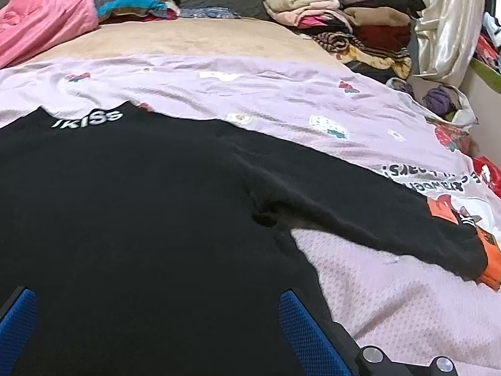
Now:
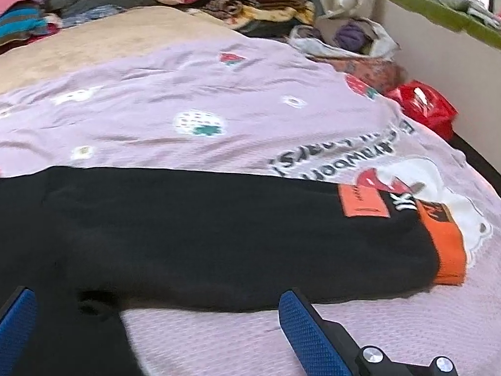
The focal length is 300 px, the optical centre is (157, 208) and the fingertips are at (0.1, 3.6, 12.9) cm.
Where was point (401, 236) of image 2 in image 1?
[465, 239]
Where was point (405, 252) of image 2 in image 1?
[466, 249]
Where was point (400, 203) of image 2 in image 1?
[465, 220]
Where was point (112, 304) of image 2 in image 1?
[279, 221]
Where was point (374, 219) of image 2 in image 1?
[448, 222]
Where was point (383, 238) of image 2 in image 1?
[453, 236]
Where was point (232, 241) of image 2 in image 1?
[364, 204]
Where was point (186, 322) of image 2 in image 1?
[340, 242]
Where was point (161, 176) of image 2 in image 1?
[308, 151]
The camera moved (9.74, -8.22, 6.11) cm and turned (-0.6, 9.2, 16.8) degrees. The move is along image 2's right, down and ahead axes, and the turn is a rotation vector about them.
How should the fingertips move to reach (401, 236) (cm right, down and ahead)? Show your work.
Match in image 1: (465, 239)
Lens distortion: too large to triangulate
Estimated depth ~ 17.6 cm
Right of the camera ~ 19.0 cm
Down from the camera ~ 2.2 cm
Offset = (right, down, depth) - fingertips = (19.0, 2.2, 17.6) - (0.1, 3.6, 12.9) = (18.9, -1.4, 4.7) cm
Between the fingers? no
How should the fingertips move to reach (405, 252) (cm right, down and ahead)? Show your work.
Match in image 1: (466, 249)
Lens distortion: too large to triangulate
Estimated depth ~ 16.7 cm
Right of the camera ~ 18.7 cm
Down from the camera ~ 3.4 cm
Offset = (right, down, depth) - fingertips = (18.7, 3.4, 16.7) - (0.1, 3.6, 12.9) = (18.6, -0.2, 3.8) cm
Between the fingers? no
